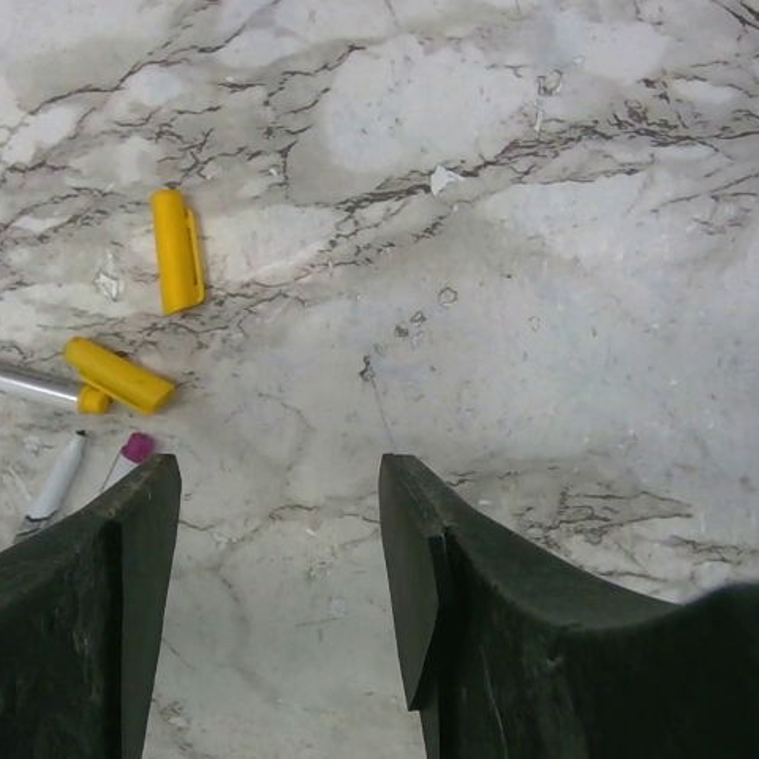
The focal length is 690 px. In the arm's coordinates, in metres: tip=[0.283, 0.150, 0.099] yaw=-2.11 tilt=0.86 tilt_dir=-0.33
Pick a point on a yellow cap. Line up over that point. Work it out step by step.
Yellow cap: at (177, 250)
Spot straight below the gripper: (350, 427)
Offset right in the image: about -0.056 m
Offset up in the image: about 0.061 m
Image right, in the arm's axes = (cos(yaw), sin(yaw)) = (cos(-2.11), sin(-2.11)) = (-0.513, -0.858)
Image up, in the arm's axes = (-sin(yaw), cos(yaw)) = (0.858, -0.513)
Move = offset right * image right + offset up * image up = -0.056 * (-0.513, -0.858) + 0.061 * (0.858, -0.513) = (0.081, 0.017) m
Target = tip + move = (0.283, 0.150) + (0.081, 0.017) = (0.364, 0.167) m
Length of the move = sqrt(0.081^2 + 0.017^2) = 0.083 m
Lined up already (within 0.02 m)? 0.083 >= 0.02, so no
